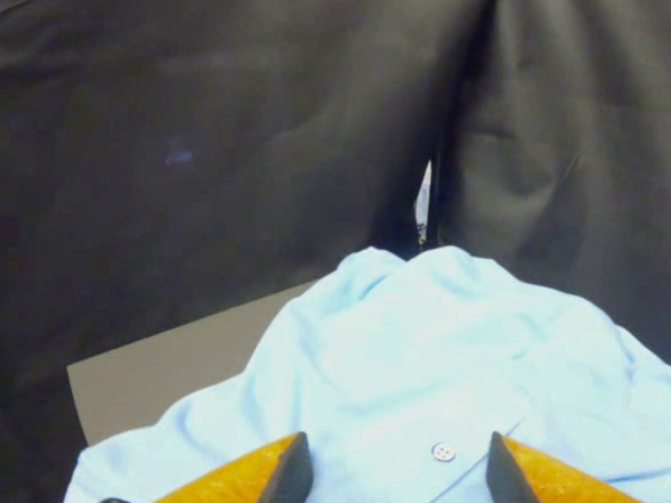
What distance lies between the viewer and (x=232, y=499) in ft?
0.27

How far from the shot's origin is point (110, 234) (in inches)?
9.56

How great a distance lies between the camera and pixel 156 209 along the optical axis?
0.26m

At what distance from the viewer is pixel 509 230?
44.9cm

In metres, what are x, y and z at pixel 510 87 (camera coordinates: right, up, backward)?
(0.201, 0.245, -0.388)

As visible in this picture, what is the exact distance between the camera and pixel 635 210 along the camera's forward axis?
339 mm

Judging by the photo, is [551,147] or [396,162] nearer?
[396,162]

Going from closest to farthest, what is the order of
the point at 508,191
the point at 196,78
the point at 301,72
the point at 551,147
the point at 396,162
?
the point at 196,78 < the point at 301,72 < the point at 396,162 < the point at 551,147 < the point at 508,191

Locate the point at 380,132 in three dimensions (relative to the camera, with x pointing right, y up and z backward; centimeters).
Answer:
(3.6, 12.5, -32.5)

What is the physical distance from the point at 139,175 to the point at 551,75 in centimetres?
44.9

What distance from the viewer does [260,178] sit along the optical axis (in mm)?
289

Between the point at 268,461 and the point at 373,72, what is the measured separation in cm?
33.1

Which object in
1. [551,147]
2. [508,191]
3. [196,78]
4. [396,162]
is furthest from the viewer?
[508,191]

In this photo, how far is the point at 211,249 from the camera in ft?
0.94

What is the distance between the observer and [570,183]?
0.39 metres

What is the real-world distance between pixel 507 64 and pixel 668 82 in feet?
0.66

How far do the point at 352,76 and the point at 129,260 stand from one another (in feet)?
0.80

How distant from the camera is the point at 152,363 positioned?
0.742 feet

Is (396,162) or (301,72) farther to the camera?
(396,162)

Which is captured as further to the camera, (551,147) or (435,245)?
(435,245)

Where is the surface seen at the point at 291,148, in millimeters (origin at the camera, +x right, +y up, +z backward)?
(-38, 95, -292)

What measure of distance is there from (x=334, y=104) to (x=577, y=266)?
1.238 feet

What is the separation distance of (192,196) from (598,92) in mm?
447
